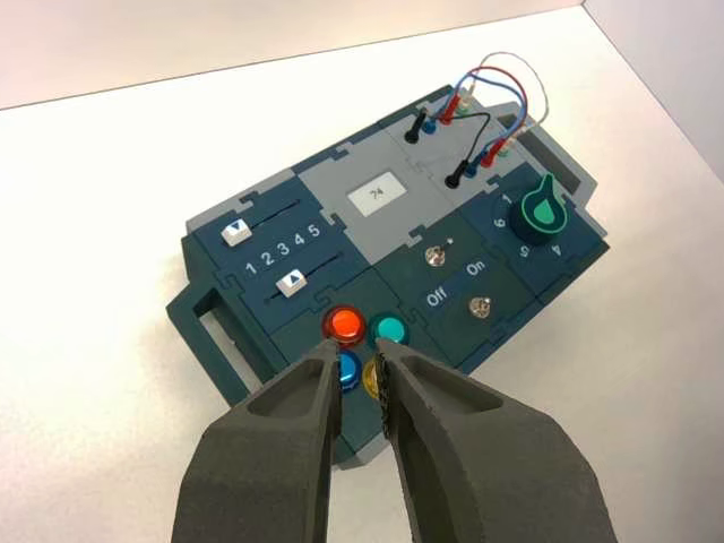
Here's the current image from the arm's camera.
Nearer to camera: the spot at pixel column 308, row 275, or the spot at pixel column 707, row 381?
The spot at pixel column 308, row 275
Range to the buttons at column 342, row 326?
354 mm
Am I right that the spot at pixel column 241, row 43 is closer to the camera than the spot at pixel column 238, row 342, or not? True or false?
False
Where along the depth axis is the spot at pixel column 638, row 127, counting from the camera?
676 mm
